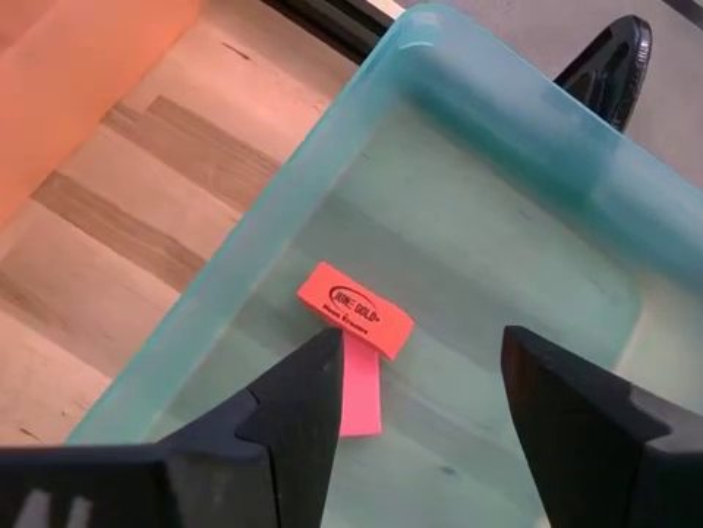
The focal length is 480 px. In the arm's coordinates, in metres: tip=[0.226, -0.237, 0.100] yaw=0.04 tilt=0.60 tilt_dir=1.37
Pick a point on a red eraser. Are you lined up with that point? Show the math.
Red eraser: at (343, 301)
Where the gripper would land, going straight down: (370, 357)
Error right in the image ≈ -0.013 m
Error up in the image ≈ 0.025 m
Image right, in the arm's axes = (cos(yaw), sin(yaw)) = (cos(0.04), sin(0.04)) = (0.999, 0.040)
Image up, in the arm's axes = (-sin(yaw), cos(yaw)) = (-0.040, 0.999)
Move = error right × image right + error up × image up = -0.013 × (0.999, 0.040) + 0.025 × (-0.040, 0.999) = (-0.014, 0.024) m
New position = tip + move = (0.226, -0.237) + (-0.014, 0.024) = (0.212, -0.213) m
Distance to move = √((-0.014)² + 0.024²) = 0.028 m
Lined up (within 0.02 m)? 0.028 ≥ 0.02, so no
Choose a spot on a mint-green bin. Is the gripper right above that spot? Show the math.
Mint-green bin: at (460, 188)
Where the gripper would land, going straight down: (370, 357)
Error right in the image ≈ 0.045 m
Error up in the image ≈ 0.084 m
Image right, in the arm's axes = (cos(yaw), sin(yaw)) = (cos(0.04), sin(0.04)) = (0.999, 0.040)
Image up, in the arm's axes = (-sin(yaw), cos(yaw)) = (-0.040, 0.999)
Move = error right × image right + error up × image up = 0.045 × (0.999, 0.040) + 0.084 × (-0.040, 0.999) = (0.042, 0.086) m
New position = tip + move = (0.226, -0.237) + (0.042, 0.086) = (0.268, -0.151) m
Distance to move = √(0.042² + 0.086²) = 0.096 m
Lined up (within 0.02 m)? 0.096 ≥ 0.02, so no
